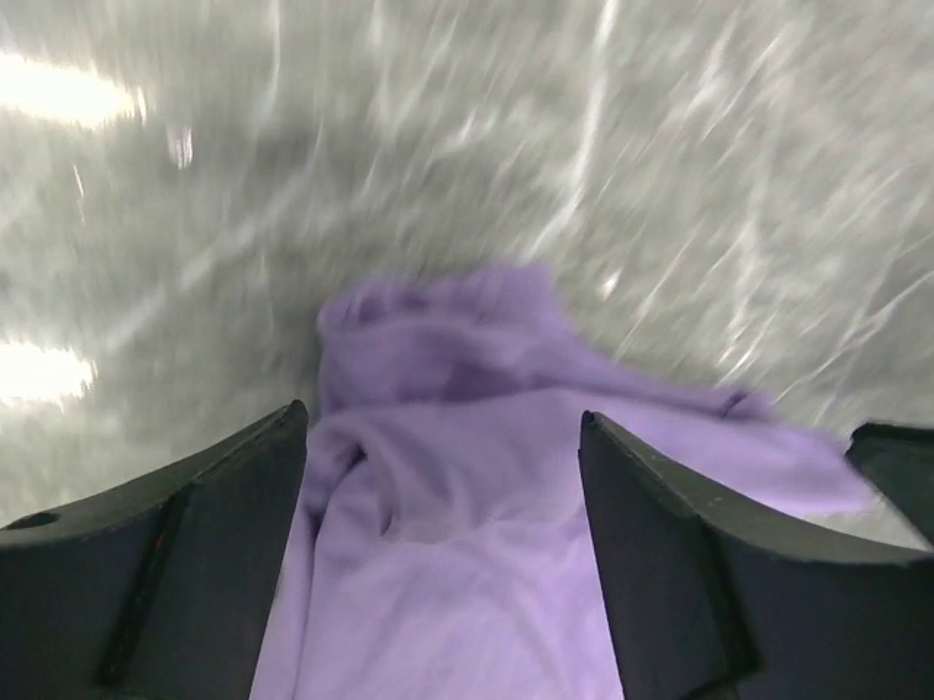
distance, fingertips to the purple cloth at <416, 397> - 59 millimetres
